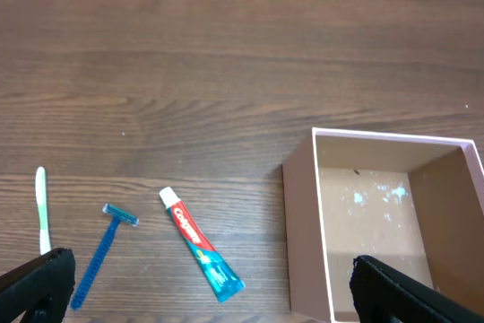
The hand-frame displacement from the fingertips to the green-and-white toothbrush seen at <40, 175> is 21.1 cm to the left, 9.9 cm down and 24.2 cm forward.
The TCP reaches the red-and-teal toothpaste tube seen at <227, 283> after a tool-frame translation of 1.8 cm to the right, 19.4 cm down and 16.2 cm forward.
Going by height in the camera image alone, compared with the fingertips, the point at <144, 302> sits lower.
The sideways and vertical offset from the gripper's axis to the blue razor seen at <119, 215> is 10.6 cm to the left and 13.2 cm down.
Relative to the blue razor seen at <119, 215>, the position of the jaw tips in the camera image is lower.
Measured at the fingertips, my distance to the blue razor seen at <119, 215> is 26.6 cm.
